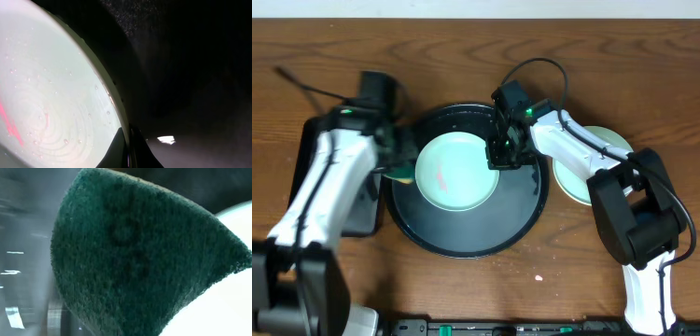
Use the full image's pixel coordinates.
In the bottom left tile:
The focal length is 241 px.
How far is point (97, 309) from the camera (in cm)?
7.4
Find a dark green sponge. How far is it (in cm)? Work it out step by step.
Pixel: (134, 270)
Edges: (77, 317), (185, 198)
Span in pixels = sqrt((185 - 77)^2 + (317 - 198)^2) = 161 px
True span: about 5.1 cm
Distance from the camera = focal length * true span / span in pixels = 241 * 5.1 / 161 = 7.6 cm
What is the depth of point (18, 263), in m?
0.186
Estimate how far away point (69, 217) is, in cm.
7.8
